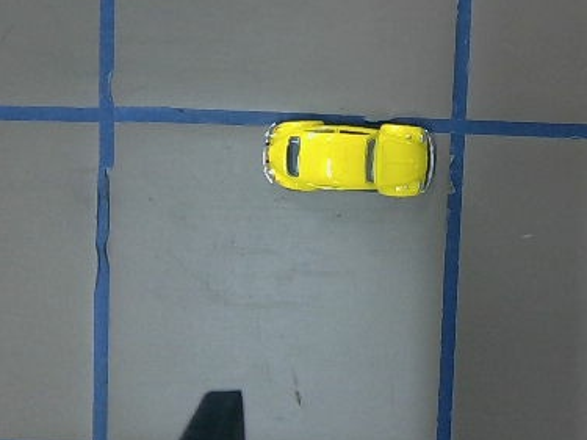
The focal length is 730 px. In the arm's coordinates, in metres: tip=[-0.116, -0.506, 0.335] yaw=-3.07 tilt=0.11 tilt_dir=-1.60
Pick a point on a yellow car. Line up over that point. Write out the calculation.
Yellow car: at (310, 154)
Spot straight below the gripper: (420, 227)
Offset right in the picture ≈ -0.070 m
Offset up in the picture ≈ 0.053 m
Picture right, in the arm's axes = (cos(yaw), sin(yaw)) = (cos(-3.07), sin(-3.07)) = (-0.997, -0.072)
Picture up, in the arm's axes = (-sin(yaw), cos(yaw)) = (0.072, -0.997)
Move = offset right × picture right + offset up × picture up = -0.070 × (-0.997, -0.072) + 0.053 × (0.072, -0.997) = (0.074, -0.048) m
Goal = tip + move = (-0.116, -0.506) + (0.074, -0.048) = (-0.042, -0.554) m
Distance to move = √(0.074² + (-0.048)²) = 0.088 m
Lined up to begin with (within 0.02 m)? 0.088 ≥ 0.02, so no
